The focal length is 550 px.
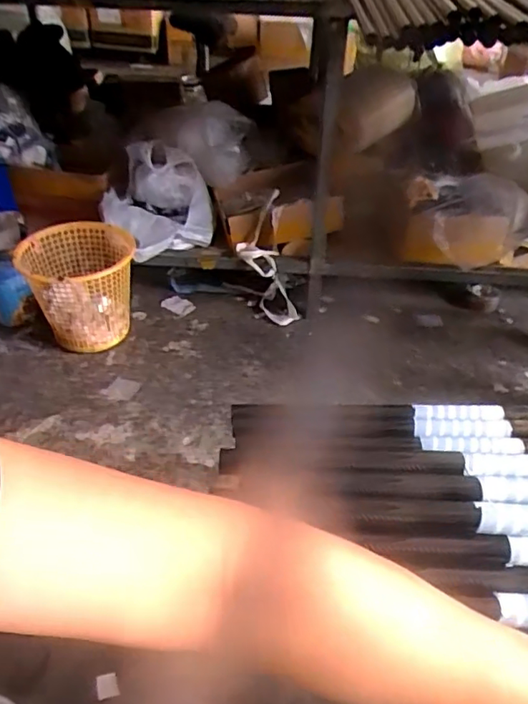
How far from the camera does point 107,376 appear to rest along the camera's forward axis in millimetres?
1395

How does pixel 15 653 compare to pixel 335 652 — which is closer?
pixel 335 652

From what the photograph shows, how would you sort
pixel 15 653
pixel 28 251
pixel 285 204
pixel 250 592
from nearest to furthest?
pixel 250 592, pixel 15 653, pixel 28 251, pixel 285 204

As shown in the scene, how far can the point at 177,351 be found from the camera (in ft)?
4.784

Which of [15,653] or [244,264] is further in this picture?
[244,264]

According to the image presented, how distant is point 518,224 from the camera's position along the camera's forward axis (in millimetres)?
1437

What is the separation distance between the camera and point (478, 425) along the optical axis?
22.19 inches

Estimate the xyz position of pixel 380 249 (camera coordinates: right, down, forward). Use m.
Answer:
(0.330, -0.291, 1.571)

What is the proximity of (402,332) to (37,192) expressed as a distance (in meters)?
1.132

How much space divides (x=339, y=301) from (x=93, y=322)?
2.386 feet

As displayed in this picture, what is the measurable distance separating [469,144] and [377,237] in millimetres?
560

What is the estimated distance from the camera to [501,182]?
1.379 metres

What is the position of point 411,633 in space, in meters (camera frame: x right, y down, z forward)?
(0.076, 0.145, 0.284)

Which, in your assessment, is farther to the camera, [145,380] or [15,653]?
[145,380]

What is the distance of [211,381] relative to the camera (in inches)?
53.50

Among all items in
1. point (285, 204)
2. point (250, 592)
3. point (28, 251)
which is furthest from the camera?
point (285, 204)

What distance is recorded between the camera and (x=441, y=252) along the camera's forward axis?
60.45 inches

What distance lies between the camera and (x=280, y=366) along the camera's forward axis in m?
1.496

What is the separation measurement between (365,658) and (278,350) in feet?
3.948

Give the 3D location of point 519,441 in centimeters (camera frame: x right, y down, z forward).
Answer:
(25.0, 8.7, 54.3)

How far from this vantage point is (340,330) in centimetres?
161.0

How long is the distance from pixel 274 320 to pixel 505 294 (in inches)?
27.18

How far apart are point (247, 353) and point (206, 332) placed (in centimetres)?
14.9
